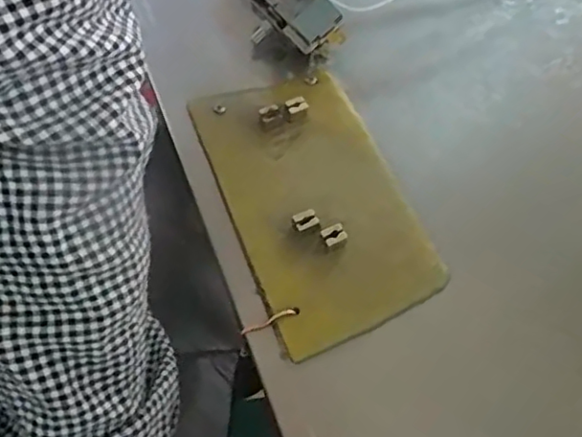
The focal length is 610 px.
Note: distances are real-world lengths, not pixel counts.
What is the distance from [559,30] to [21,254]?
1.267 feet

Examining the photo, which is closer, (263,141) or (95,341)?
(95,341)

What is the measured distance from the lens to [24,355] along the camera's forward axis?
0.795ft

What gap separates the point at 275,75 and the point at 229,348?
0.259m

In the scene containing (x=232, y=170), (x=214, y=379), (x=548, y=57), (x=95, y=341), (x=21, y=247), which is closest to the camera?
(x=21, y=247)

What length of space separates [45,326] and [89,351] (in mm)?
21

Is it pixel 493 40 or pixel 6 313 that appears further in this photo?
pixel 493 40

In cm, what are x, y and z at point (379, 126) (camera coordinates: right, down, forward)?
(5.7, -5.8, 39.1)

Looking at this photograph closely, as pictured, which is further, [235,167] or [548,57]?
[548,57]

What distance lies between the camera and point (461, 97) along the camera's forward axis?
400 mm

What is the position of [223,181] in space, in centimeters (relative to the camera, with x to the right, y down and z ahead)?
(-3.9, -2.1, 35.8)

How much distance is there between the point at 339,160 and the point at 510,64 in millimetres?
150

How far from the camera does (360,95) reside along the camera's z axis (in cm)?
39.7

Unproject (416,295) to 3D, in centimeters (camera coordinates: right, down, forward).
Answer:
(6.6, 4.0, 31.9)

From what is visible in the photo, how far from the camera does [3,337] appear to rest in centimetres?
24.0

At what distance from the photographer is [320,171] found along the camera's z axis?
0.359 meters

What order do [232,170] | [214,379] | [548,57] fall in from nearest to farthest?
1. [232,170]
2. [548,57]
3. [214,379]

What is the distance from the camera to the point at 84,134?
0.219 m

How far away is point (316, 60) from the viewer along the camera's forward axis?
1.344 feet

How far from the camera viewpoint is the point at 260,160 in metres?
0.362

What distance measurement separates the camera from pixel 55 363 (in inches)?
9.79

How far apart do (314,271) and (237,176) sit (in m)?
0.076

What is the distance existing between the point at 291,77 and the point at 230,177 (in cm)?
9.2
